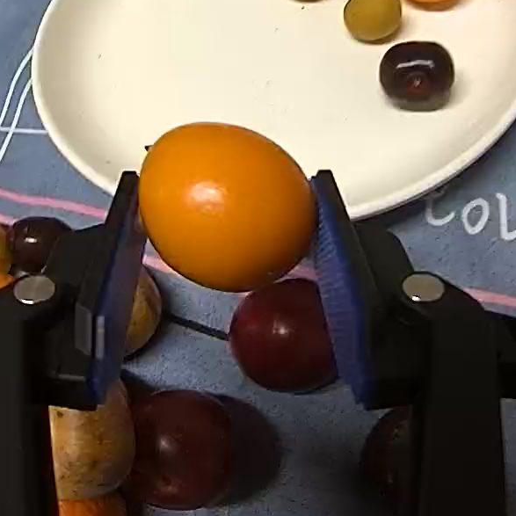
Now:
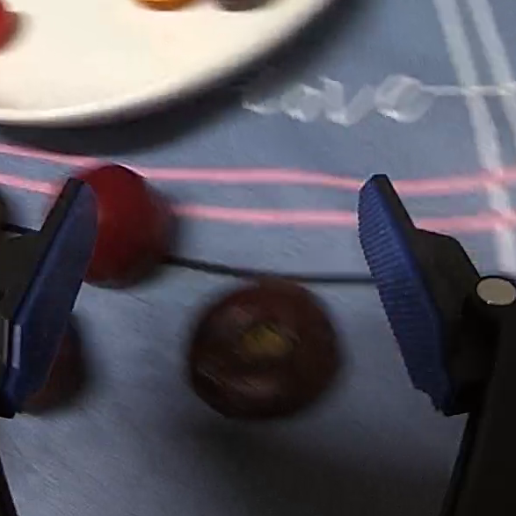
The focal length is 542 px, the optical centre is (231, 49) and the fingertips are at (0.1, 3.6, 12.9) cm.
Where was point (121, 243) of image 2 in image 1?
[301, 354]
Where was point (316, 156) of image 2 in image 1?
[488, 274]
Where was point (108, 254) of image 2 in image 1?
[288, 363]
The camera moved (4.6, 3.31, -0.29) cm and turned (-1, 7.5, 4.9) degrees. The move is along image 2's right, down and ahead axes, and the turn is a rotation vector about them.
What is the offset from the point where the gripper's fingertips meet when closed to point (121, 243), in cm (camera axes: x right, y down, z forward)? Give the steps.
Same point in image 1: (301, 354)
Lens distortion: too large to triangulate
Depth by eye ≈ 15.0 cm
Right of the camera ≈ -3.2 cm
Down from the camera ≈ 5.7 cm
From the fingertips = (right, down, depth) - fingertips = (-3.2, 5.7, 15.0) - (0.1, 3.6, 12.9) = (-3.3, 2.1, 2.1) cm
Between the fingers? no
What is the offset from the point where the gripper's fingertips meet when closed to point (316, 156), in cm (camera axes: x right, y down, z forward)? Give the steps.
Same point in image 1: (488, 274)
Lens distortion: too large to triangulate
Depth by eye ≈ 18.2 cm
Right of the camera = (x - centre x) × depth / focal length = (316 - 231) × 18.2 / 542 = 2.9 cm
Down from the camera = (y - centre y) × depth / focal length = (156 - 49) × 18.2 / 542 = 3.6 cm
From the fingertips = (right, down, depth) - fingertips = (2.9, 3.6, 18.2) - (0.1, 3.6, 12.9) = (2.8, 0.0, 5.3) cm
Between the fingers? no
